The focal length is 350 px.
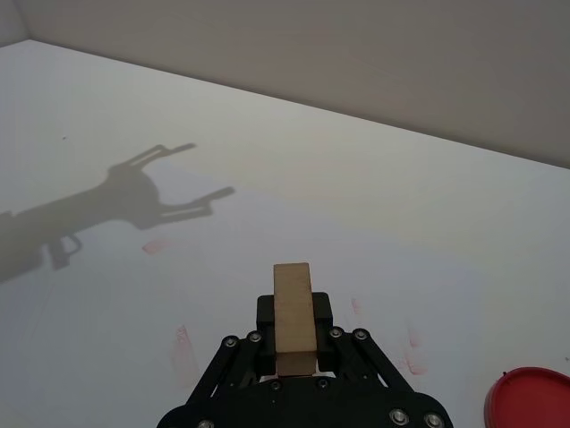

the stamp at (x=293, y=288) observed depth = 15.9cm
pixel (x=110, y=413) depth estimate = 18.0cm
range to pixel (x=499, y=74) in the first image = 33.2cm
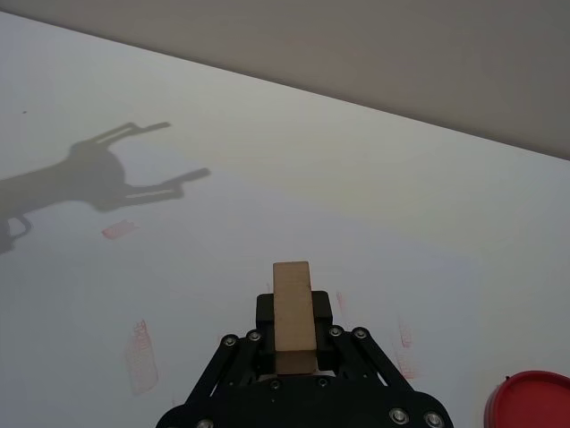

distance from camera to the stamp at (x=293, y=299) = 15.5cm
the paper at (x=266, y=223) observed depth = 24.4cm
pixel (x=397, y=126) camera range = 35.3cm
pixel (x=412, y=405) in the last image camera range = 10.0cm
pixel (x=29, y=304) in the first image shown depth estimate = 22.8cm
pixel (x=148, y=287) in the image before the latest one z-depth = 23.6cm
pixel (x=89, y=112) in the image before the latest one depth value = 40.8cm
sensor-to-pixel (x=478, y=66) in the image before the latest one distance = 33.5cm
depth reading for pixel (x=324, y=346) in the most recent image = 14.4cm
